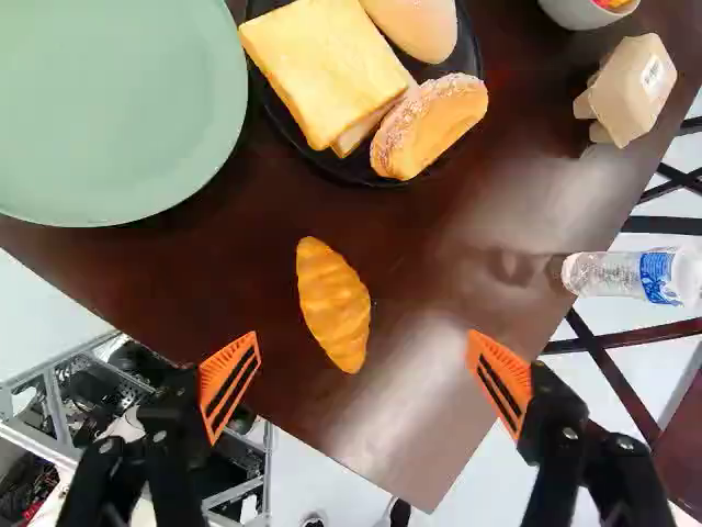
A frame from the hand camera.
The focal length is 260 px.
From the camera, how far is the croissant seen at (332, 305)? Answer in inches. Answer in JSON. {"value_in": 9.5}
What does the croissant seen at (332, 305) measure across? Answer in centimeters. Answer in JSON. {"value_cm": 6.6}
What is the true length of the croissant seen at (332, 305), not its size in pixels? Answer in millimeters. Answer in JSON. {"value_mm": 124}
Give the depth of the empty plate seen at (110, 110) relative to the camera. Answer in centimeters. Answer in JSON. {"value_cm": 21.2}
